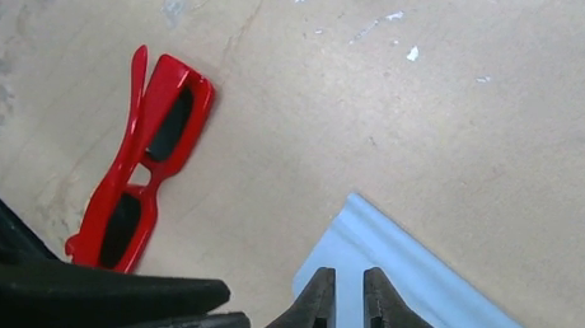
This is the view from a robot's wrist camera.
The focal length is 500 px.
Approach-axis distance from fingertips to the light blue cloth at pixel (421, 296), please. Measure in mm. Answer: 46
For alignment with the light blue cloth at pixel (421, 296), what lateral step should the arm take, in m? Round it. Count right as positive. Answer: +0.03
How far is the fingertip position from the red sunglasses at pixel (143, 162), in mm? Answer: 200
